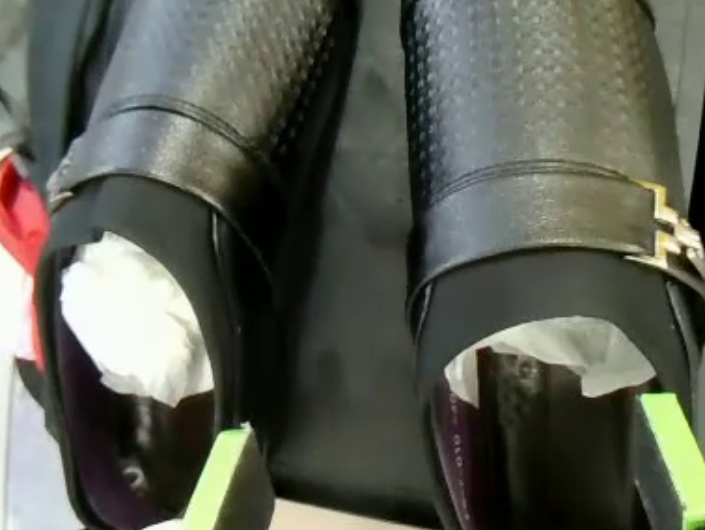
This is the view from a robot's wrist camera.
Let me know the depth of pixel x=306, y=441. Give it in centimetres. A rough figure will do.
Roughly 27 centimetres

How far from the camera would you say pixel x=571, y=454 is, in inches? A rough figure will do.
Roughly 7 inches

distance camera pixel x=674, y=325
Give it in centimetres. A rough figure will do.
Roughly 15 centimetres

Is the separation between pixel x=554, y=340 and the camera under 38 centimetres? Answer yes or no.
Yes

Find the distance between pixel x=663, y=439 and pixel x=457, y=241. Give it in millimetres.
Roughly 71 millimetres

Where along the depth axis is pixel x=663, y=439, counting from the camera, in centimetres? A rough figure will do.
Roughly 11 centimetres

